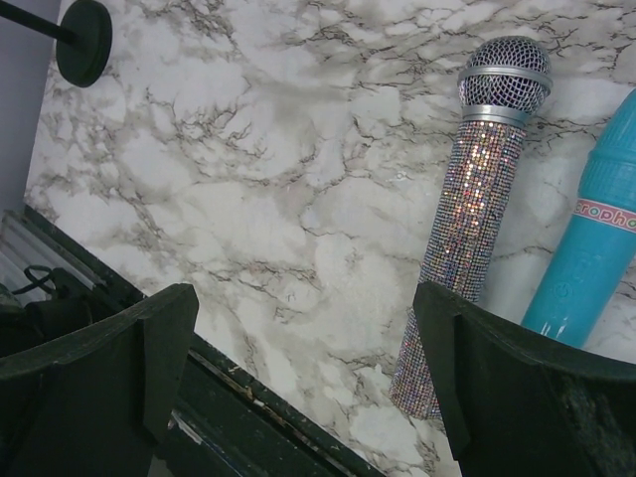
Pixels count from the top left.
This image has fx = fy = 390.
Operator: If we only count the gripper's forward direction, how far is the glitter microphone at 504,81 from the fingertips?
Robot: 4.7 inches from the fingertips.
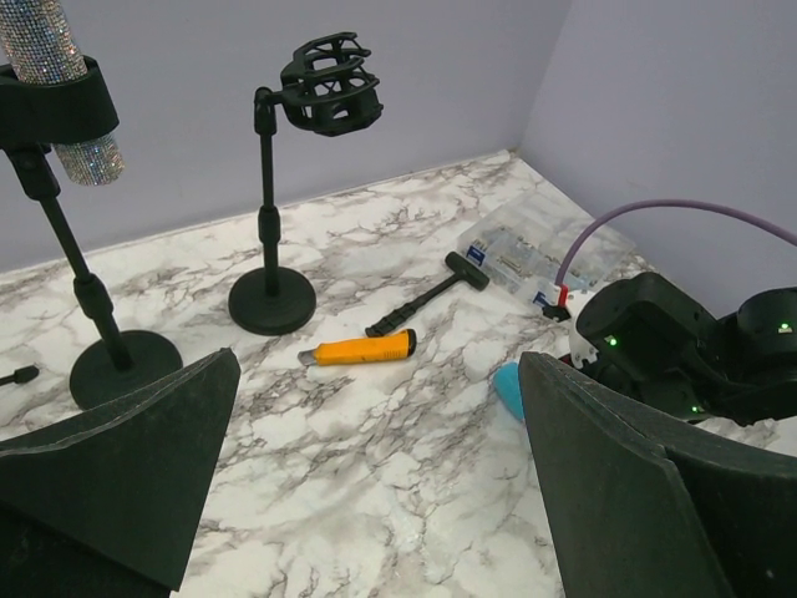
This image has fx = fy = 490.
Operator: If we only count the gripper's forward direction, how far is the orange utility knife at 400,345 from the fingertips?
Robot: 10.3 inches from the fingertips.
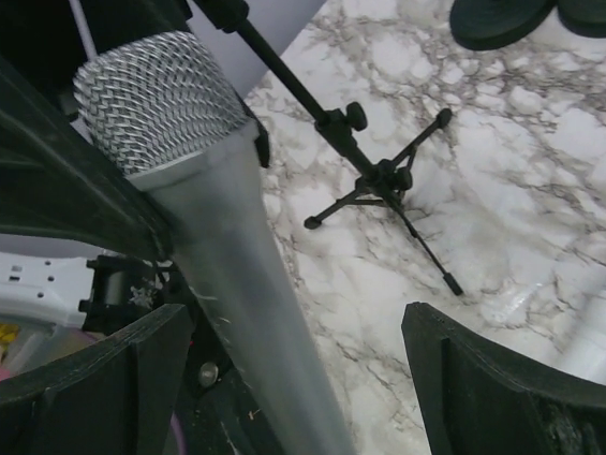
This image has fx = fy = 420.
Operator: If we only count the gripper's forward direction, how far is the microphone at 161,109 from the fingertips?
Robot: 0.7 inches from the fingertips.
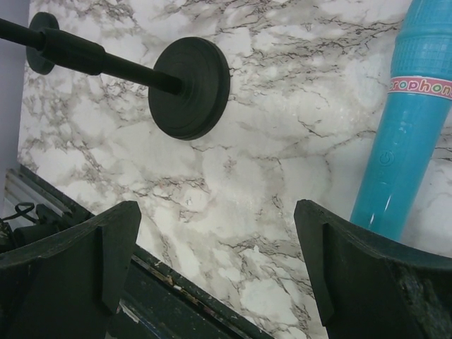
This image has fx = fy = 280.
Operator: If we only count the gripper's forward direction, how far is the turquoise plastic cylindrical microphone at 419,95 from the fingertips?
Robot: 2.0 inches from the fingertips.
